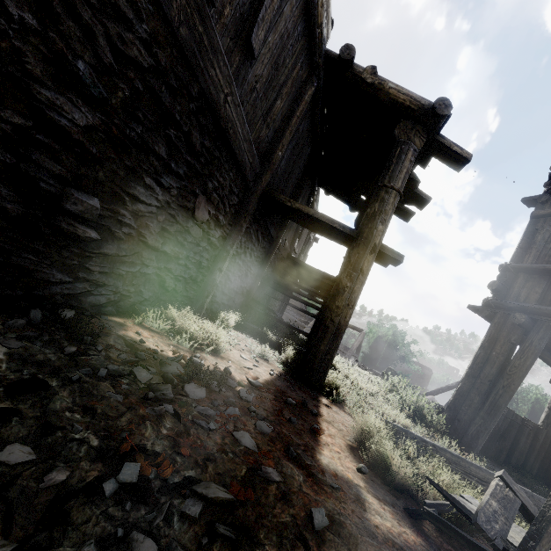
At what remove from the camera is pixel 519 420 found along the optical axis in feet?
20.7

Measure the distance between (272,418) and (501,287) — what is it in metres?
6.13

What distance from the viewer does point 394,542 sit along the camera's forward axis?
4.84ft

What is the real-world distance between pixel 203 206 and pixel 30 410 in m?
2.61

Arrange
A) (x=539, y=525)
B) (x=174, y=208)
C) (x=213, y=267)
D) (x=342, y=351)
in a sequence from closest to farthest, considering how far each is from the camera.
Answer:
(x=539, y=525), (x=174, y=208), (x=213, y=267), (x=342, y=351)

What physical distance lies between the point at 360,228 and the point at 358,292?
1.02 m

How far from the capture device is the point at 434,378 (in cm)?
7364

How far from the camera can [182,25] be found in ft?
6.78

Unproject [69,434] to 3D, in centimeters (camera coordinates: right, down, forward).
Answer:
(-87, 67, 118)

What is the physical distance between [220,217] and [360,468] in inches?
129

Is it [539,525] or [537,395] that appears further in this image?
[537,395]

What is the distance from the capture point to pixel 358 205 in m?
9.23

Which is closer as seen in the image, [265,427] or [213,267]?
[265,427]

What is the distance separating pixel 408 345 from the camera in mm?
36535

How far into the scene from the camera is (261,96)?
12.4ft

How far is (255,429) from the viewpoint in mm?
1928

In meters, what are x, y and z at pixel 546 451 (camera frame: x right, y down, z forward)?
(6.32, 4.11, 6.59)

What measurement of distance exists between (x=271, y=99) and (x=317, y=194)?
7057 mm

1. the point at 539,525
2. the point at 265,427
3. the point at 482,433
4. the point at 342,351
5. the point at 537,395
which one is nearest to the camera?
the point at 539,525

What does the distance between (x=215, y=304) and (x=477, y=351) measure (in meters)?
5.38

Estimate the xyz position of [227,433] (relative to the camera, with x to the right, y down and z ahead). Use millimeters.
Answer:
(-293, 951, 1689)

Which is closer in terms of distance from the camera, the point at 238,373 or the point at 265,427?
the point at 265,427

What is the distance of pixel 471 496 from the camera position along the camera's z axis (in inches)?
79.2
